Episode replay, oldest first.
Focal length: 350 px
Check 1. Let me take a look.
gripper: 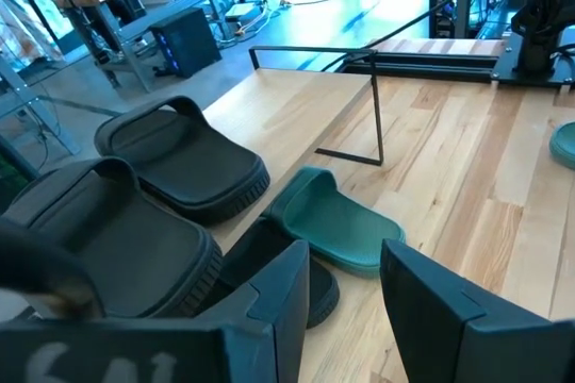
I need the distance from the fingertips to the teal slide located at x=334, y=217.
Roughly 0.339 m.

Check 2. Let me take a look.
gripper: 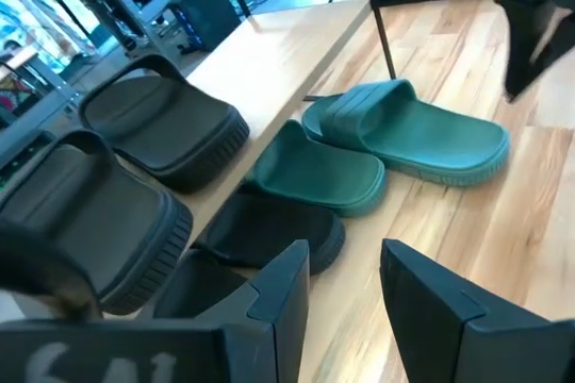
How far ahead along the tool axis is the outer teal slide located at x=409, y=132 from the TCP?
Approx. 0.304 m.

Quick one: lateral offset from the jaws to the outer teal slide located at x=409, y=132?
Probably 0.098 m to the right.

